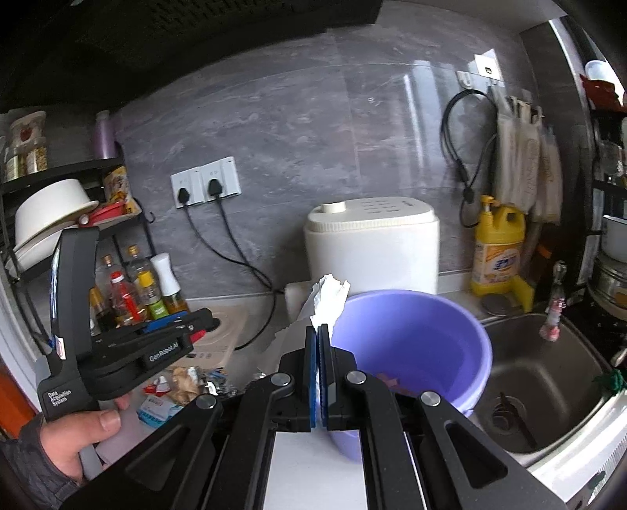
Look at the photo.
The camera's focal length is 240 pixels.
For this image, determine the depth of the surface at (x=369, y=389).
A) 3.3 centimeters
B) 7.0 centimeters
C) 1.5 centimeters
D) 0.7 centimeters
B
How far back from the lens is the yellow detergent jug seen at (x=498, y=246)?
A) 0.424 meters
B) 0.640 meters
A
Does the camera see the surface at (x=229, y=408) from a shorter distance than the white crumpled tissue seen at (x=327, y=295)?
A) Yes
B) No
A
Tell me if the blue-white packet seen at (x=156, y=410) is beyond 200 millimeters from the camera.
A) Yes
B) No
A
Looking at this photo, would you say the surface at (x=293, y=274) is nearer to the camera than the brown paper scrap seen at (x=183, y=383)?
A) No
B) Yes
A
